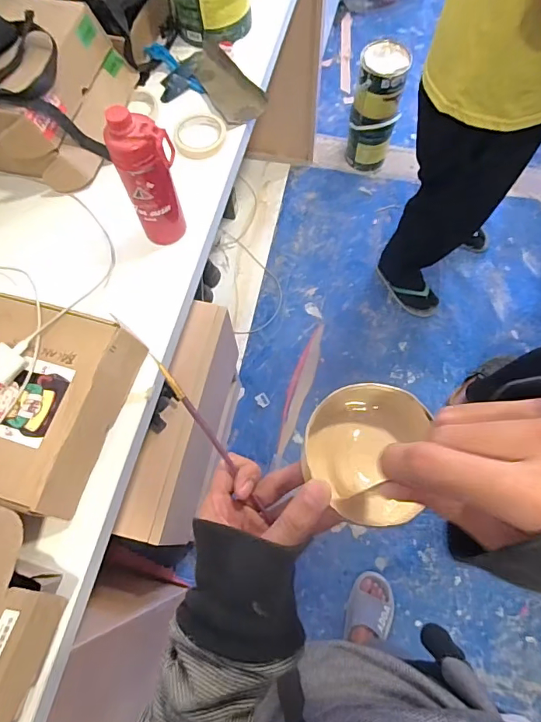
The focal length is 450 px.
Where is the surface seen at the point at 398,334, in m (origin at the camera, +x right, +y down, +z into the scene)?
(0.460, -0.097, 1.626)

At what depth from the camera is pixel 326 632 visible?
1.277 m

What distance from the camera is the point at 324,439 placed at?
0.303 metres

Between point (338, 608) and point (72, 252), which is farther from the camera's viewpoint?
point (338, 608)

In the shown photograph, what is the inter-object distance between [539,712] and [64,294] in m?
1.531

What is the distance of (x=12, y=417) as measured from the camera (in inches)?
23.82

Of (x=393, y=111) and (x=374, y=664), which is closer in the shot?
(x=374, y=664)

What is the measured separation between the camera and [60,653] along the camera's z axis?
22.51 inches

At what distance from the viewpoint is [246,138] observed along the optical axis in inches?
35.30

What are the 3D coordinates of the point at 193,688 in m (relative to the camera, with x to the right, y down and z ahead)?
(-0.041, 0.177, 0.244)

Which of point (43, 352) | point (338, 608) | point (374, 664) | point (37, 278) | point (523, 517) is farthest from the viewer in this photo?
point (338, 608)

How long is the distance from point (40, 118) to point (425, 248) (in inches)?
43.67

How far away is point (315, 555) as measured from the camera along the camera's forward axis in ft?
4.461

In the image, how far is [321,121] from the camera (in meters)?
2.024

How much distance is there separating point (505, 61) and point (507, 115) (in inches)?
5.20

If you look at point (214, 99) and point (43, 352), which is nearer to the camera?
point (43, 352)

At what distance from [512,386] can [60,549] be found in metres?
1.095

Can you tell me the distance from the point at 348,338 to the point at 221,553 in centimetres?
139.2

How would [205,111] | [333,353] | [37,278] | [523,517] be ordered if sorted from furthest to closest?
[333,353]
[205,111]
[37,278]
[523,517]

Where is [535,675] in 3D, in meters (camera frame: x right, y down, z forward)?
(0.714, 0.848, 1.218)

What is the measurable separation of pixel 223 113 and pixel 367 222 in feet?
3.370

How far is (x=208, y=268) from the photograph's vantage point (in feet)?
5.435

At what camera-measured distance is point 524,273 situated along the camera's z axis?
1680mm
